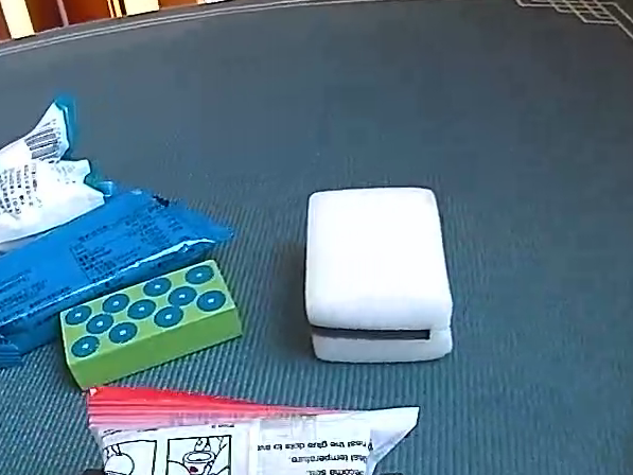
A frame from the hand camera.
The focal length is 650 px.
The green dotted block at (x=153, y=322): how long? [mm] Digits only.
60
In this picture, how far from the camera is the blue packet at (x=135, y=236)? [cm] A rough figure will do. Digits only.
25
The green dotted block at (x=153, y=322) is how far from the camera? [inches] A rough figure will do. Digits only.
9
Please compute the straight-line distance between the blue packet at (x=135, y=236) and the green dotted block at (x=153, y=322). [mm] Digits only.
45
